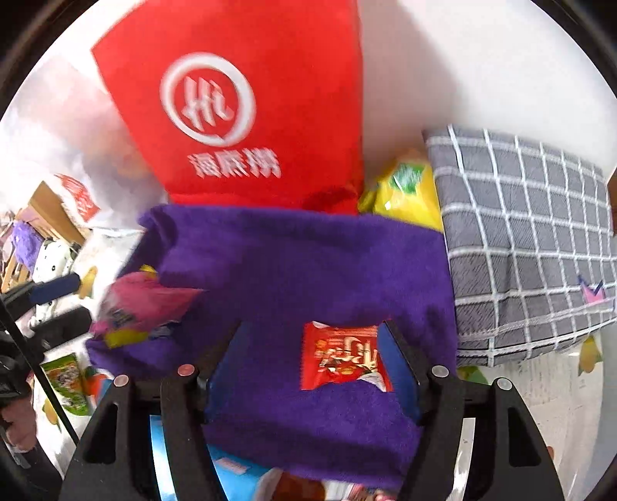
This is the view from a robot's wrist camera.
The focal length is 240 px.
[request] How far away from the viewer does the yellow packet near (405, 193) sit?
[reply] Estimated at 20.5 centimeters.
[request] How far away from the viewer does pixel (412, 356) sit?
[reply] Estimated at 7.9 centimeters.
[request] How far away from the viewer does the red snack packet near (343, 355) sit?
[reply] Estimated at 15.6 centimeters.
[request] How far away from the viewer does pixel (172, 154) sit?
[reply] Estimated at 18.9 centimeters.
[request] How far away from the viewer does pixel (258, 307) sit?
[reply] Estimated at 20.7 centimeters.
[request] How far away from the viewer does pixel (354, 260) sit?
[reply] Estimated at 21.7 centimeters.
